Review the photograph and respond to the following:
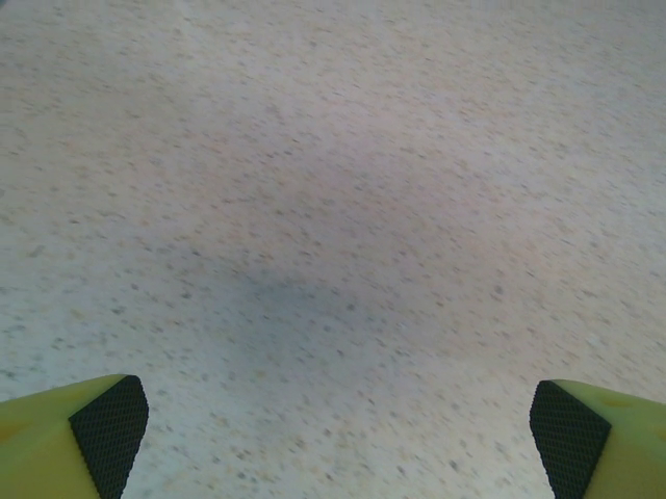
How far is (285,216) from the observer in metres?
0.254

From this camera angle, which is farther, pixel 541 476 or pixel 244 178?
pixel 244 178

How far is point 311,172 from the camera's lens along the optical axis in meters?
0.271

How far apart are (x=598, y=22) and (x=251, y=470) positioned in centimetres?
48.2

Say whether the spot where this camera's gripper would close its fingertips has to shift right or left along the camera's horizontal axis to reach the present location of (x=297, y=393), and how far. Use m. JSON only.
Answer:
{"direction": "left", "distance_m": 0.020}

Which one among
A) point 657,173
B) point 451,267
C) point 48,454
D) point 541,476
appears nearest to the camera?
point 48,454

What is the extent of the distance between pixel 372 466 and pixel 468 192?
18.4 centimetres

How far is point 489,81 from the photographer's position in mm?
332

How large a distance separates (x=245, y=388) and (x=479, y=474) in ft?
0.422

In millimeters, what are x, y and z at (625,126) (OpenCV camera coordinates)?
(243, -102, 332)

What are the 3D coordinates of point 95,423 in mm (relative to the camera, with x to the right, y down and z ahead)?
(-45, 33, 76)

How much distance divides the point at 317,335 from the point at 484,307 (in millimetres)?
104

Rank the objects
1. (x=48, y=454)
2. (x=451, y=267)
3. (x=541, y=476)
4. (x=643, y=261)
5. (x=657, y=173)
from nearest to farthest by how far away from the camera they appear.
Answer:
(x=48, y=454) < (x=541, y=476) < (x=451, y=267) < (x=643, y=261) < (x=657, y=173)

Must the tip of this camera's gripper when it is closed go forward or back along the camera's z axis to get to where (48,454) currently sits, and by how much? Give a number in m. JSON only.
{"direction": "back", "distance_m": 0.029}

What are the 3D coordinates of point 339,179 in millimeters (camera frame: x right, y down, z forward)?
(5, -47, 271)

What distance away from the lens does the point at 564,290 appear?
0.850 feet

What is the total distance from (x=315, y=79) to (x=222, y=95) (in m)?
0.071

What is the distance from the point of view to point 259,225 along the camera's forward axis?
24.9 centimetres

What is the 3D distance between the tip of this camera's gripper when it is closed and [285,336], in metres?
0.134

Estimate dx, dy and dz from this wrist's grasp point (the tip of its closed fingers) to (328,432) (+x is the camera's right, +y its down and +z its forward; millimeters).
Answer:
(-4, 60, 113)

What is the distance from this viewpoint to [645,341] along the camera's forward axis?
0.825 ft

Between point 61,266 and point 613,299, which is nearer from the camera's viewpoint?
point 61,266

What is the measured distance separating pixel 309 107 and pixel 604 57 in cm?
28.4

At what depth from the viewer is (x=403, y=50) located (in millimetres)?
334

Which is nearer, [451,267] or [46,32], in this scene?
[451,267]

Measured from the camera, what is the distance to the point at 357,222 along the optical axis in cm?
25.9

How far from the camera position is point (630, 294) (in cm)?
26.4
